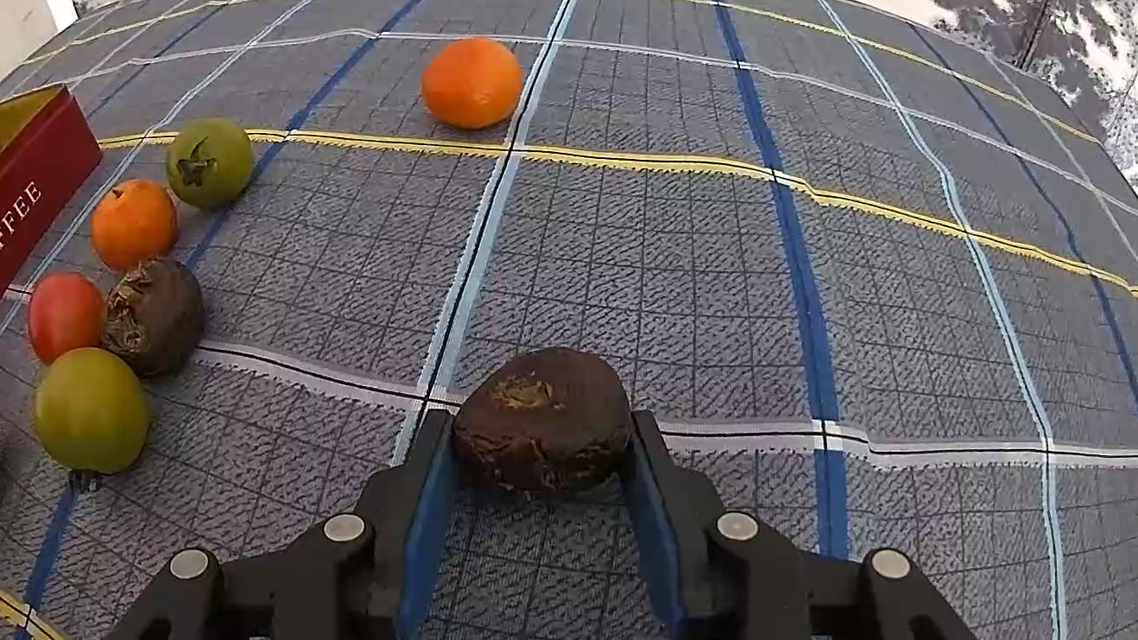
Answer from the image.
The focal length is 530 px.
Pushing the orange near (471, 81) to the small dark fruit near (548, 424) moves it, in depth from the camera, closer
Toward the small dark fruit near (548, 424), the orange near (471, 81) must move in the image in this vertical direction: down.
